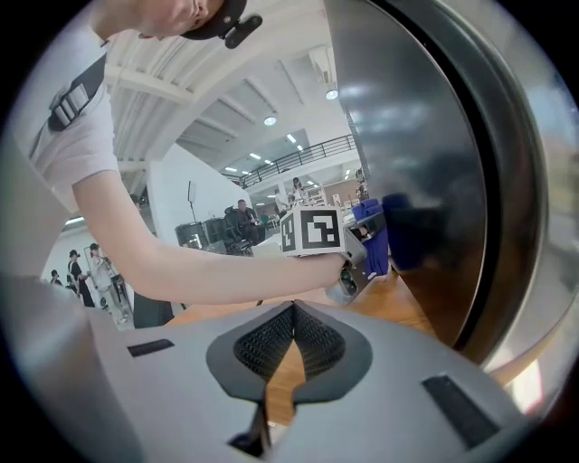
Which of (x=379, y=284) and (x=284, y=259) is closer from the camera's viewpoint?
(x=284, y=259)

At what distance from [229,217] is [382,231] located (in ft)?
11.42

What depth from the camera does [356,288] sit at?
0.20 metres

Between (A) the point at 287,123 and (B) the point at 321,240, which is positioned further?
(A) the point at 287,123

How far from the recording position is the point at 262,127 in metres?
5.84

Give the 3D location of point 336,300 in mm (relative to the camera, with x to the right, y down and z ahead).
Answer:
(78, 122, 222)

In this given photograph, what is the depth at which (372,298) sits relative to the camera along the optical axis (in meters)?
0.23

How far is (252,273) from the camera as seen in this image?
0.17m

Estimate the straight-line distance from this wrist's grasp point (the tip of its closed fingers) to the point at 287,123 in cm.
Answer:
784.2

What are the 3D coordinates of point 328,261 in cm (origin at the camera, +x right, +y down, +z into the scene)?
(5.4, 4.4, 19.6)

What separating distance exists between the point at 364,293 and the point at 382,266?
6.7 cm

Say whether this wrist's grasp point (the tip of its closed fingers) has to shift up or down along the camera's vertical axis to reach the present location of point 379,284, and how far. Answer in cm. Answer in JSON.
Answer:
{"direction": "down", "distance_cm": 6.0}

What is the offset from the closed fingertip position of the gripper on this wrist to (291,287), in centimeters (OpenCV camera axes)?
(0.7, 2.3, 7.4)

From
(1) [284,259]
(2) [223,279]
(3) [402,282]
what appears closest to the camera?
(2) [223,279]

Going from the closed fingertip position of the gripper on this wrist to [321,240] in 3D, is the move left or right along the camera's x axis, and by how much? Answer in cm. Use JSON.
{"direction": "right", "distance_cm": 4.6}

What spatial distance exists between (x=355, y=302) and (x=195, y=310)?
0.45 m

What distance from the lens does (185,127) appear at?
1443 millimetres

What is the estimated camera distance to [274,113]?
17.991 ft

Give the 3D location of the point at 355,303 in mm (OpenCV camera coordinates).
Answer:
(121, 137, 233)

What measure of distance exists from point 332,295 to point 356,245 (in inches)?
4.21

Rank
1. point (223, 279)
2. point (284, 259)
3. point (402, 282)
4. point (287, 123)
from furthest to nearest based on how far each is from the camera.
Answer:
1. point (287, 123)
2. point (402, 282)
3. point (284, 259)
4. point (223, 279)

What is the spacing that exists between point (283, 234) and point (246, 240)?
11.061 feet

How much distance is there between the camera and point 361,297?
24.2cm

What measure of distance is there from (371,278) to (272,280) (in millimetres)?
185

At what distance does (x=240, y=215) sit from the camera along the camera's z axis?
331.9cm

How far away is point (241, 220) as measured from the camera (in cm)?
331.4

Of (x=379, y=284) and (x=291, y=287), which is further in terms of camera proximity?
(x=379, y=284)
